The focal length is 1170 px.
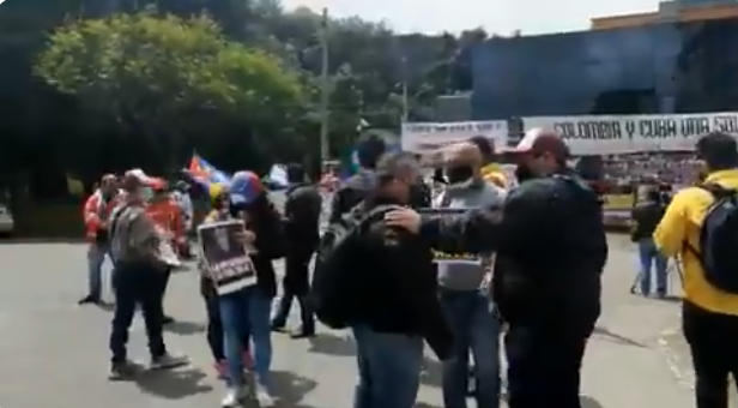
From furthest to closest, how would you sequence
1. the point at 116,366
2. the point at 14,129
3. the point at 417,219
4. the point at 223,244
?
the point at 14,129 → the point at 116,366 → the point at 223,244 → the point at 417,219

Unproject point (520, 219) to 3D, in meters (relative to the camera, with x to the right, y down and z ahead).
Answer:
(0.60, 0.06, 4.62)

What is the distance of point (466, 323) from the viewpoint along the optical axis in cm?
653

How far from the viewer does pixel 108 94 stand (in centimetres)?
3341

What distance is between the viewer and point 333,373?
29.8ft

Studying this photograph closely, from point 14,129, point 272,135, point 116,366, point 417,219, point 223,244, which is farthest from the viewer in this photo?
point 272,135

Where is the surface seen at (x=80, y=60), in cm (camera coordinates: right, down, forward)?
(-839, -417, 3400)

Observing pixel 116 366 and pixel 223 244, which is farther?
pixel 116 366

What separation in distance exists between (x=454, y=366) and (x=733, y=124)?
2022cm

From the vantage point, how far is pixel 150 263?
898 cm

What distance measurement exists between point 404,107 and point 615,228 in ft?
106

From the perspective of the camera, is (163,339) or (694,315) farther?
(163,339)

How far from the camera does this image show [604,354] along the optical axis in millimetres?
10250

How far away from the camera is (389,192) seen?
5.43 meters

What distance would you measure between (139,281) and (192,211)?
1247 cm

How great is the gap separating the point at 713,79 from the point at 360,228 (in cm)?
3553

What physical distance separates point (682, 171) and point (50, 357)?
18738 mm

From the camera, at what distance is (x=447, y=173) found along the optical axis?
6.49m

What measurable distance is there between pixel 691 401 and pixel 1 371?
17.5 feet

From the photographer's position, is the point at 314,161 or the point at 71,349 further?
the point at 314,161

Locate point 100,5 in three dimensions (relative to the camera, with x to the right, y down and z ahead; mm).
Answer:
(-10432, -7691, 45281)

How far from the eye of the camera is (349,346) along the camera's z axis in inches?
408

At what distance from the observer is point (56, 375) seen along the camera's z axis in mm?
9180
